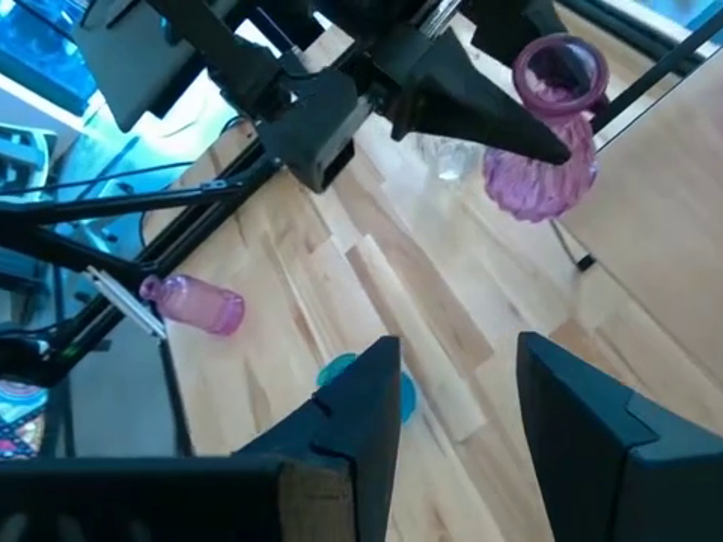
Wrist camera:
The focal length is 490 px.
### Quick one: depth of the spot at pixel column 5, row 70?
approximately 337.3cm

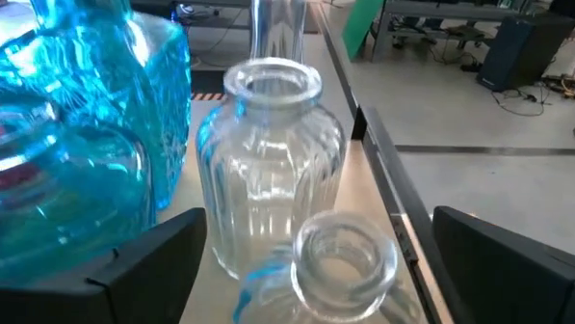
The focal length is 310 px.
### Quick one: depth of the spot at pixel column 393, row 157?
approximately 18.7cm

